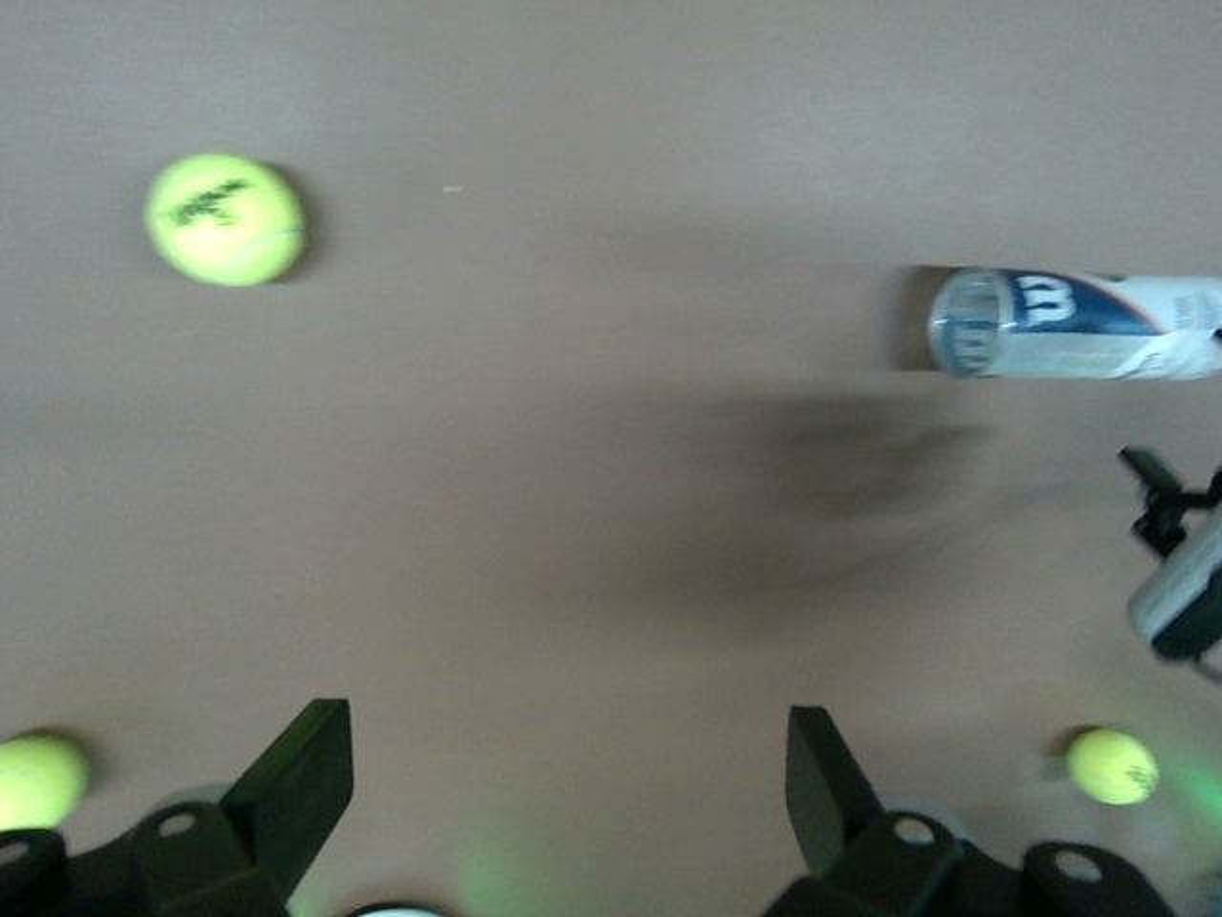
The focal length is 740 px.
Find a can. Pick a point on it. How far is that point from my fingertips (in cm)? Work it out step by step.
Where the fingertips would meet: at (570, 746), depth ≈ 16.4 cm
Can: at (1077, 323), depth ≈ 47.8 cm
Forward = object depth − fingertip depth = 47.8 − 16.4 = 31.4 cm
Right of the fingertips ≈ 31.0 cm
Down from the fingertips ≈ -15.5 cm
Straight-line distance = √(forward² + right² + down²) = √(31.4² + 31.0² + (-15.5)²) = 46.8 cm
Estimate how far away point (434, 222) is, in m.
0.452
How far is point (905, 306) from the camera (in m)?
0.533
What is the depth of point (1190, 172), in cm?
53.7
